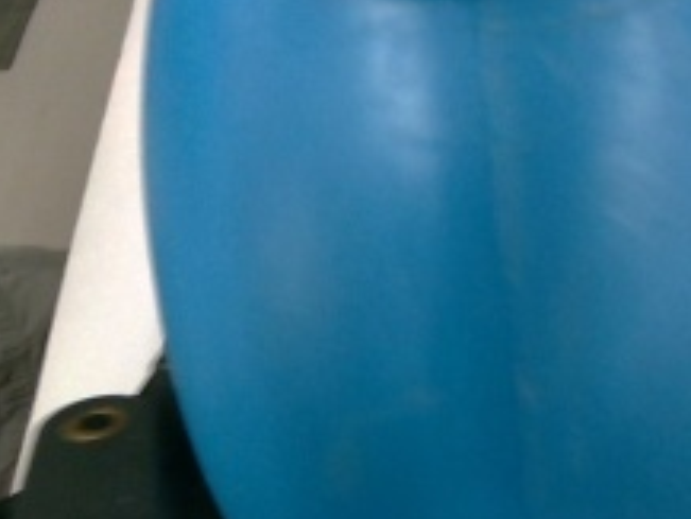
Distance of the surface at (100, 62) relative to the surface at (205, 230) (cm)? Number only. 130.5
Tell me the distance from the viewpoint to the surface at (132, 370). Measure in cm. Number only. 22.0
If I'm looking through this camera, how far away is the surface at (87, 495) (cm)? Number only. 6.6
